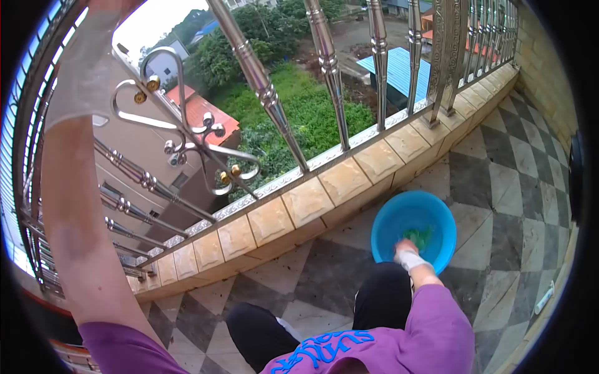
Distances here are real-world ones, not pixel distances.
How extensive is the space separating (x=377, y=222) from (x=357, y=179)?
0.568 feet

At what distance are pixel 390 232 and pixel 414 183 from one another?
286 mm

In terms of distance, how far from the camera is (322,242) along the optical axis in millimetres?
754

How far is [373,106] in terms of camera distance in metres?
9.248

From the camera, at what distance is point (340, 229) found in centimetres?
75.4

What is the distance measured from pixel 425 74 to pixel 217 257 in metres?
1.026

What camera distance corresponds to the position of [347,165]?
66.7 centimetres

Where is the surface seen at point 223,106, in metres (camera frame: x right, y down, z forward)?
(-3.865, -4.063, 9.854)

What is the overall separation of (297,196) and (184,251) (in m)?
0.559

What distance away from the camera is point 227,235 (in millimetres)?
686

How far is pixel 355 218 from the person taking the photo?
756mm

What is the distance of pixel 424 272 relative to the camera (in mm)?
351

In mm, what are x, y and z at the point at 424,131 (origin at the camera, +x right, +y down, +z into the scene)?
(533, -191, 619)

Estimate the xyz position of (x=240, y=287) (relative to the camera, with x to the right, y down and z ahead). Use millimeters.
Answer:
(-234, 496, 748)

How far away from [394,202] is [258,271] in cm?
63.7

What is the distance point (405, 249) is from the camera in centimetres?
51.5

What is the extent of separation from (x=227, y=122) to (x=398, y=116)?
7579 millimetres

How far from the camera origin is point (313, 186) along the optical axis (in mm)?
675
